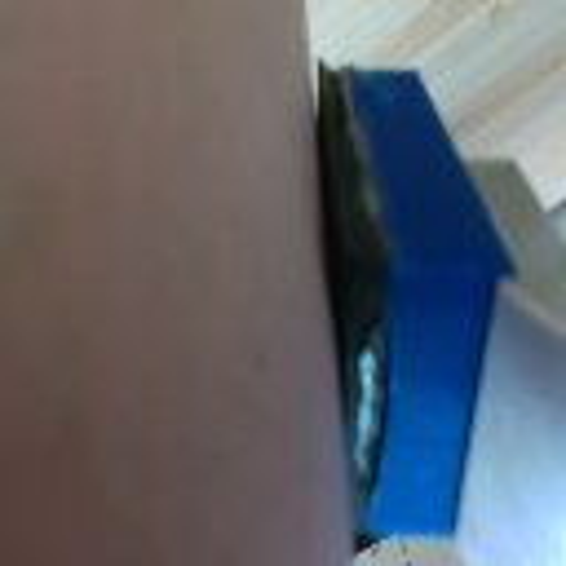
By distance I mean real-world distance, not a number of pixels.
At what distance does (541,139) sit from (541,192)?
6.2 cm

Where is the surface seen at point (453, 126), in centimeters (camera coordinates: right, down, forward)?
(20.0, -13.8, 65.0)

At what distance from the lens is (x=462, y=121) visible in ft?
2.13

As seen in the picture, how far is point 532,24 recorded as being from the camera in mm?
609

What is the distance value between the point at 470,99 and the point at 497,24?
66 mm

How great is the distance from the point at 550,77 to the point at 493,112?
2.78 inches

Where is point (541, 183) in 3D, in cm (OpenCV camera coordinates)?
(33.3, -9.5, 71.3)

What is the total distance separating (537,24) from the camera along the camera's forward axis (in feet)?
2.00

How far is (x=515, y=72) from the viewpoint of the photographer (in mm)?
632

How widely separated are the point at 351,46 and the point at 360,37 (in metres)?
0.01

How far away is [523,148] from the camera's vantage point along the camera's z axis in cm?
68.2

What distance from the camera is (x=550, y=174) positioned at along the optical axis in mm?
710

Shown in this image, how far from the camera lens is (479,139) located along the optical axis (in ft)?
2.18

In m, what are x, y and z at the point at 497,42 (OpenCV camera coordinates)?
(0.237, -0.199, 0.611)

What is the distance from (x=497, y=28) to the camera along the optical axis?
60.4 centimetres

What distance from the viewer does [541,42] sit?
0.62 metres
